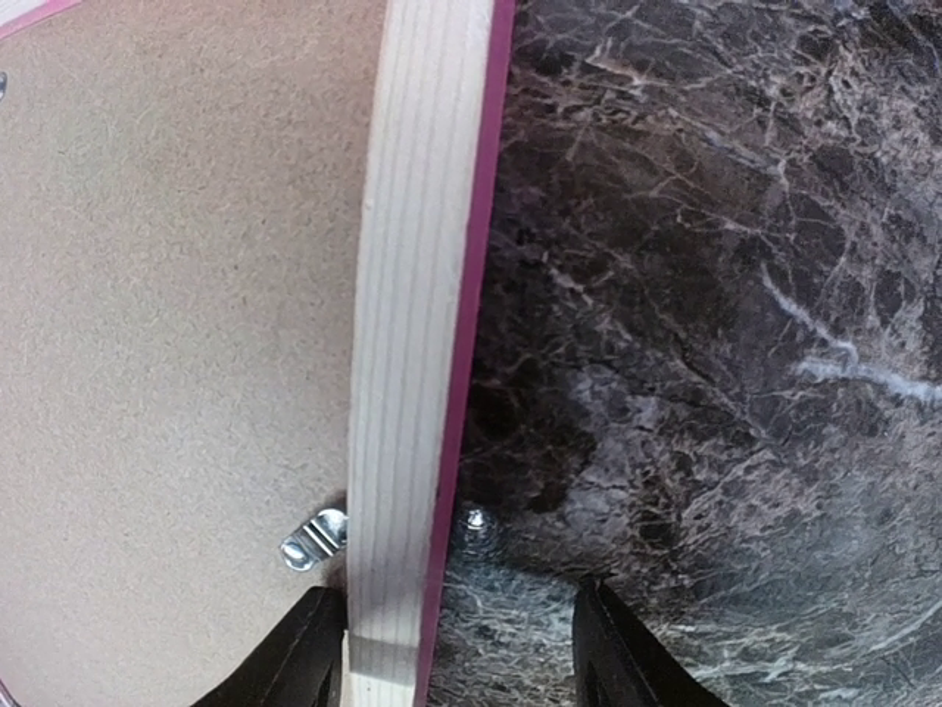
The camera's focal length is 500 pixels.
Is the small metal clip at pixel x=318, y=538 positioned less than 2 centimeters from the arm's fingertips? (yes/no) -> no
